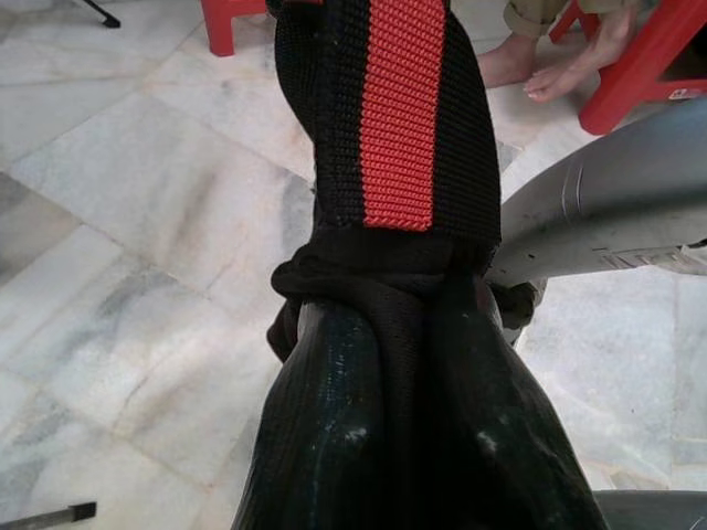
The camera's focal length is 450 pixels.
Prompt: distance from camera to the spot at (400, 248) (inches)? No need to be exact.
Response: 3 in.

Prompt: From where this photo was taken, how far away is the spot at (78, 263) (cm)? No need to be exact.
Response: 87 cm.

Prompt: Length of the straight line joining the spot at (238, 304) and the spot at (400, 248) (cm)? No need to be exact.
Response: 81 cm.

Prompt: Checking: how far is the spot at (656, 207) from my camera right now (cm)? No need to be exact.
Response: 25 cm.

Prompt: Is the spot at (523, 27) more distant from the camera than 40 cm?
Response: Yes.

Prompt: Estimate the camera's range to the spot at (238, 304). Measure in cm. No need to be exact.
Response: 85 cm.

